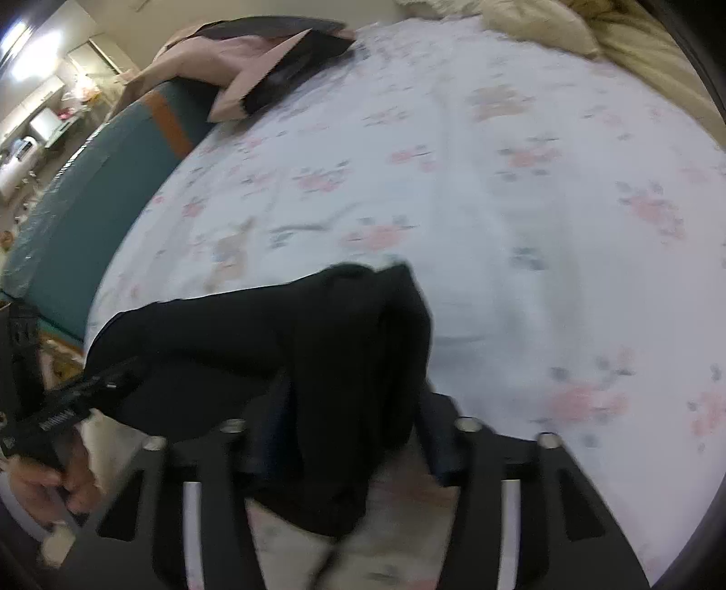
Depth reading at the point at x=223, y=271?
0.193 m
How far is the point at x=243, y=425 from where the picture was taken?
0.073 m
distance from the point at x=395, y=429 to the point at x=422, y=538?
0.049 m
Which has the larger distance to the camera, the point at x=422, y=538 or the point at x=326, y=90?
the point at x=326, y=90
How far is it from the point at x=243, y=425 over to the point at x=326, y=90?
0.430 m
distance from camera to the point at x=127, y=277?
0.267 m
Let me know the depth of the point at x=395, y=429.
0.086 m
